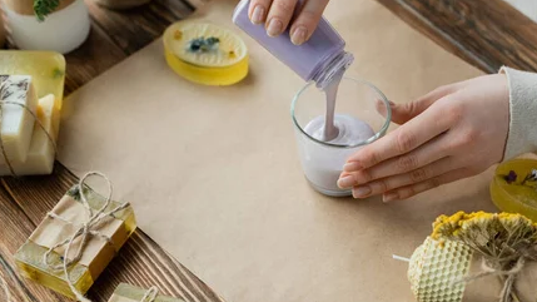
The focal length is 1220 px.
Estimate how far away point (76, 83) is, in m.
0.966
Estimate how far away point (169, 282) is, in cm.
84.0
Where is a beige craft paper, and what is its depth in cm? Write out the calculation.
Pixel: (258, 176)
Edge pixels: (66, 112), (491, 206)
Size in pixels = √((491 − 66)² + (206 − 112)²) = 435 px
True size ≈ 32.4 cm
Distance from the camera = focal length × true size / size in pixels = 1220 × 32.4 / 435 = 90.9 cm
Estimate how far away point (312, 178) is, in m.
0.897
